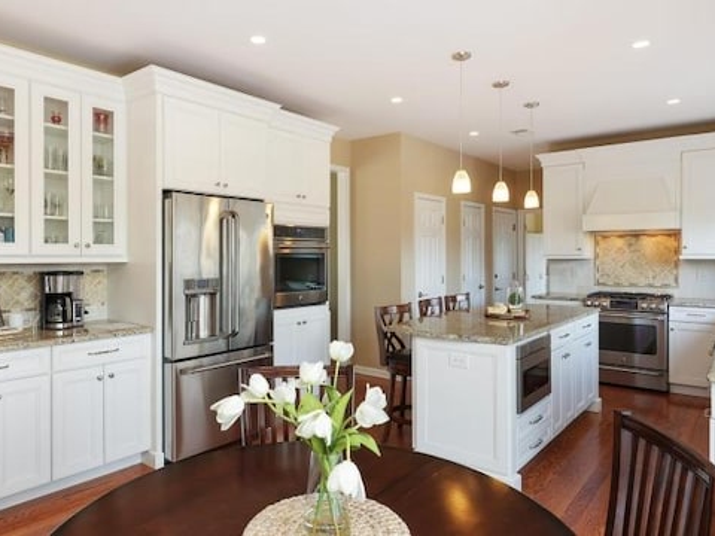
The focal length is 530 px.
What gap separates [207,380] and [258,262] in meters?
0.92

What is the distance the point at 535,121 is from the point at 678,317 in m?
2.35

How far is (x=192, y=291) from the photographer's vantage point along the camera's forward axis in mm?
3472

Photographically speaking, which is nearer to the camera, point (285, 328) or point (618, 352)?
point (285, 328)

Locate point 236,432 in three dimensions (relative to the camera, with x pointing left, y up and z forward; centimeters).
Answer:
(88, -119, 380)

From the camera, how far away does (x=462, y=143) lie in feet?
21.2

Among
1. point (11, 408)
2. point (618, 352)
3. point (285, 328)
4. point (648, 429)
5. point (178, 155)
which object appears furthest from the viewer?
point (618, 352)

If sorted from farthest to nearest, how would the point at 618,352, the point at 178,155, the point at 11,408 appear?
the point at 618,352
the point at 178,155
the point at 11,408

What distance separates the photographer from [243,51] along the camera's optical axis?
3512mm

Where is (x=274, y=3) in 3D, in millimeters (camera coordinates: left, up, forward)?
(454, 1443, 2883)

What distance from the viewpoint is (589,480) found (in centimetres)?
335

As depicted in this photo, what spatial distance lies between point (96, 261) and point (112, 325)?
1.43ft

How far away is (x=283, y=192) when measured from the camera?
446 cm

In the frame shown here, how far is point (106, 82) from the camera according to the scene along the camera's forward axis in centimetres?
342

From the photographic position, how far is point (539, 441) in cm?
356

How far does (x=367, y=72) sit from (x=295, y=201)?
123cm

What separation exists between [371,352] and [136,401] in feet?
10.1

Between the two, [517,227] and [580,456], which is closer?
[580,456]

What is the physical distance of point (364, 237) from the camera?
6098mm

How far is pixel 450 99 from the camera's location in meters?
4.66

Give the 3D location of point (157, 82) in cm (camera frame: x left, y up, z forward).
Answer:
(128, 118, 331)

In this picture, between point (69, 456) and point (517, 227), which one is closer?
point (69, 456)

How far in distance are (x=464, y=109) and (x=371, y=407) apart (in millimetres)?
4397
